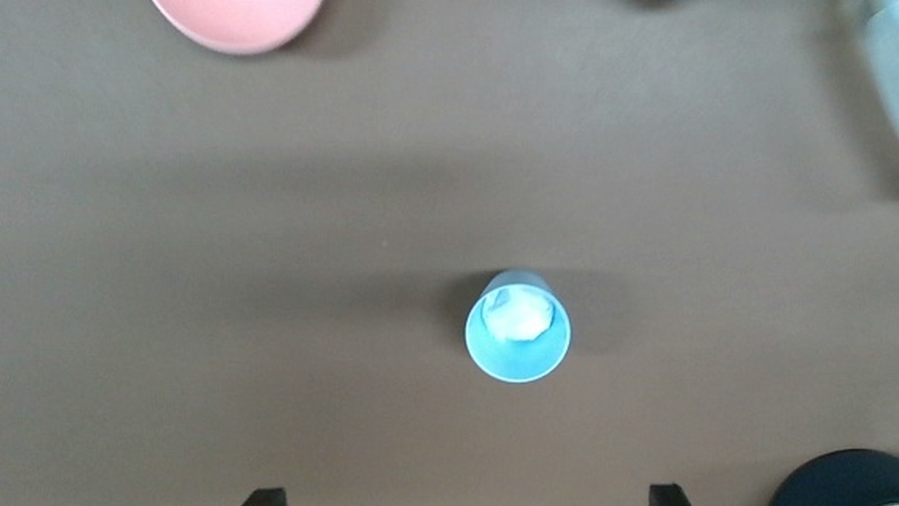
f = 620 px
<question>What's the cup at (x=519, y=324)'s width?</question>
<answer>approx. 8.2 centimetres</answer>
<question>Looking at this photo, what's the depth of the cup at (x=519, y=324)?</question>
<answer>approx. 50.7 centimetres</answer>
